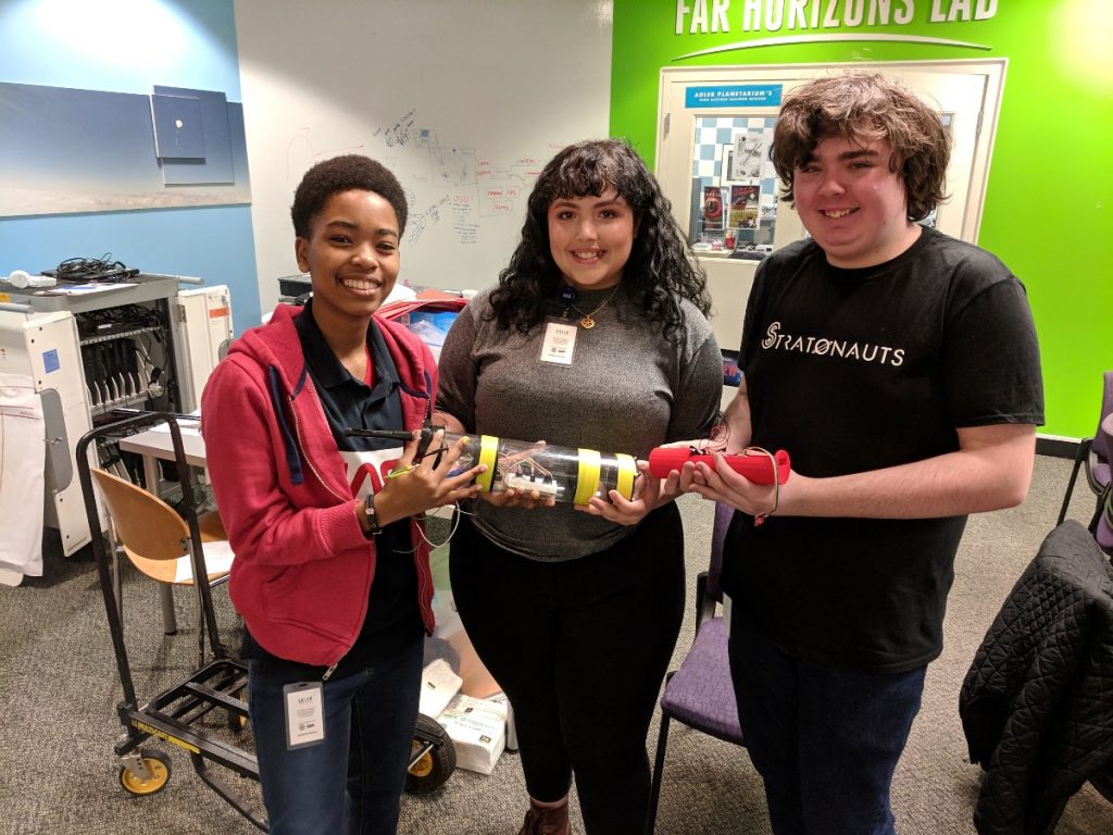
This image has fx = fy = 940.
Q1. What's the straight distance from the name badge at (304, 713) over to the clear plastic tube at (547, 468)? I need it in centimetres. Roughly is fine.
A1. 52 cm

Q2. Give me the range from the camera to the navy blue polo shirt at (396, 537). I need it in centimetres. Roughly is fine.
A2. 147 cm

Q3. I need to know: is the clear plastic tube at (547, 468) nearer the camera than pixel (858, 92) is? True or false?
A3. false

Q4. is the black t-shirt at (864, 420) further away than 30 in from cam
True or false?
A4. true

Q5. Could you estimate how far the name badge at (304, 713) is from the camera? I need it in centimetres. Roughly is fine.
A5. 140 cm

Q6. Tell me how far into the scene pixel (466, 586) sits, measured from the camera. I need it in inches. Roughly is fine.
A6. 64 in

